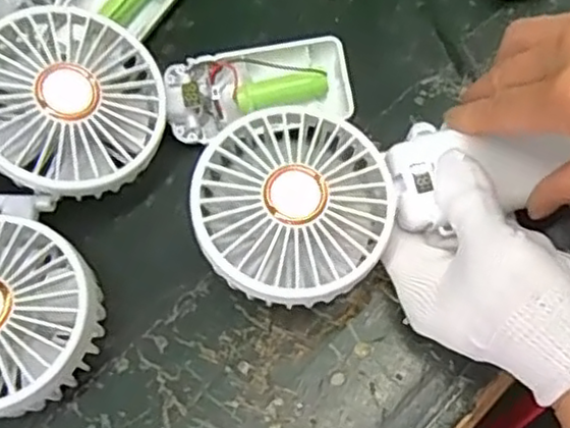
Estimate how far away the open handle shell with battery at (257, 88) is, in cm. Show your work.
Edge pixels: (166, 107), (349, 75)
True size ≈ 9.8 cm
Size in pixels = √((349 - 166)² + (107 - 75)²) = 186 px
Focal length ≈ 710 px
Depth = focal length · true size / size in pixels = 710 · 9.8 / 186 = 37.4 cm
